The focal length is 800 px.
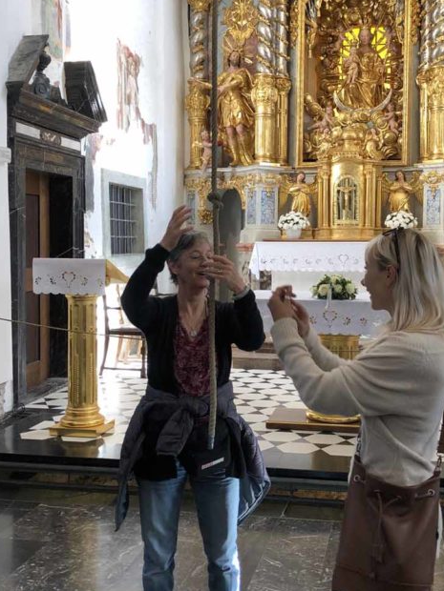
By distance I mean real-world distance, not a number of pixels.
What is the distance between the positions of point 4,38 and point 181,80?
23.9 feet

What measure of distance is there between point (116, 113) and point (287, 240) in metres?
3.68

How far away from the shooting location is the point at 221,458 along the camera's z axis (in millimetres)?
3128

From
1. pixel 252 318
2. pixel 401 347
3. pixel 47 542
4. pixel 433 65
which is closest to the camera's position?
pixel 401 347

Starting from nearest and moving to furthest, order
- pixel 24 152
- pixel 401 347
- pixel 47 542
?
pixel 401 347 < pixel 47 542 < pixel 24 152

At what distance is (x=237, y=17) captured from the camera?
46.7 feet

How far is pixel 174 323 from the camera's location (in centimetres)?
311

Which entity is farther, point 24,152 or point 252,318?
point 24,152

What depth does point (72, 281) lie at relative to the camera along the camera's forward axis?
6683 mm

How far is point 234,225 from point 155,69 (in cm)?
354

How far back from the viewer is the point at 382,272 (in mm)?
2337

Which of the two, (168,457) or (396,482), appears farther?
(168,457)

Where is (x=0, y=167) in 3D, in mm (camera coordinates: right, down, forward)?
(-2028, -1180, 7389)

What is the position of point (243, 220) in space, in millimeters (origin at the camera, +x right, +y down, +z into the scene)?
(402, -1424, 15061)

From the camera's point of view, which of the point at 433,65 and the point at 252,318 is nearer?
the point at 252,318

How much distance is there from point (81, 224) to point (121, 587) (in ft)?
19.4

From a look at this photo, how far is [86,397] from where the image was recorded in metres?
6.85

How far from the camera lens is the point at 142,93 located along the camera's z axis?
12245 millimetres

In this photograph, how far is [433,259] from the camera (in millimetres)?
2305

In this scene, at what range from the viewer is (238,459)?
3207 millimetres

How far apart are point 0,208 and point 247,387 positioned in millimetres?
3588

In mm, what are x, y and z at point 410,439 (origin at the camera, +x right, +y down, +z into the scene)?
(549, 422, 2309)

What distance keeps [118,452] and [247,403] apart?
7.81 feet
